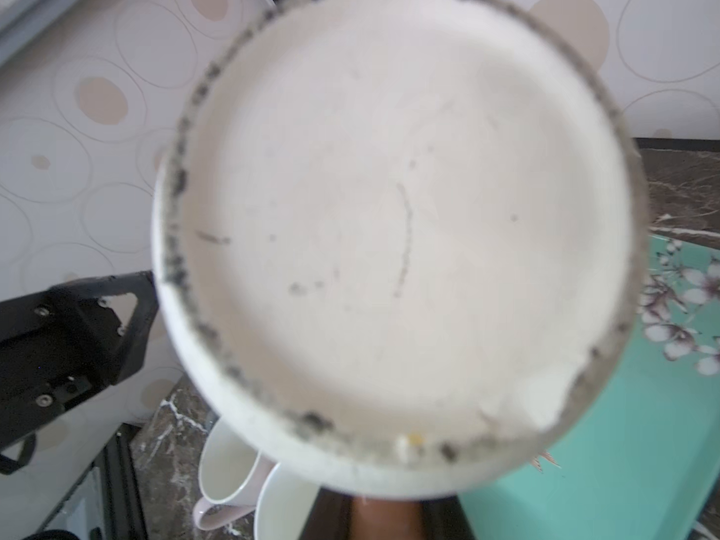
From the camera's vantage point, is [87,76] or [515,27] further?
[87,76]

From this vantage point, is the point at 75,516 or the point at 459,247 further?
the point at 75,516

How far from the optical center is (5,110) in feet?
1.512

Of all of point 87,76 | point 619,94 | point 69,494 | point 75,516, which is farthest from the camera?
point 69,494

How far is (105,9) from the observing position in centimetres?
48.7

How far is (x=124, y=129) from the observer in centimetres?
53.4

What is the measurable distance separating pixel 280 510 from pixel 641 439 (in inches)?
11.53

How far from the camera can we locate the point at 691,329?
0.787 feet

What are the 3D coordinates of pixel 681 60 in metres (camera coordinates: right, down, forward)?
(0.323, -0.197, 0.307)

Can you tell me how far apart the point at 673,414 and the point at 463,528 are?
0.273 metres

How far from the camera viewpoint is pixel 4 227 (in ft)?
1.598

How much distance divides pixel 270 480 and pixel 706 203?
463mm

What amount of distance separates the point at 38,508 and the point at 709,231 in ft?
3.280

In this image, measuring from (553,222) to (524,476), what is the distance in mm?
282

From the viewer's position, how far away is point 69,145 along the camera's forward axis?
0.504 metres

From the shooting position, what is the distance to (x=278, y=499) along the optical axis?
11.45 inches

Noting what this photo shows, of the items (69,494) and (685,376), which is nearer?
(685,376)

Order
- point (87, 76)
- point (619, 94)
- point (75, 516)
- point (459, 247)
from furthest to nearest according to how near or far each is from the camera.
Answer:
point (75, 516) > point (87, 76) > point (619, 94) > point (459, 247)

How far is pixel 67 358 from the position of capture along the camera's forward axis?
0.707 ft

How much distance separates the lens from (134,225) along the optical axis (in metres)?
0.573

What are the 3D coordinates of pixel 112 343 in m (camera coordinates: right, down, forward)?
(-0.152, 0.043, 0.218)

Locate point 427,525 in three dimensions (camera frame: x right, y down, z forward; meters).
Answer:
(0.013, 0.046, 0.062)

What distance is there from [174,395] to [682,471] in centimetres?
67.5
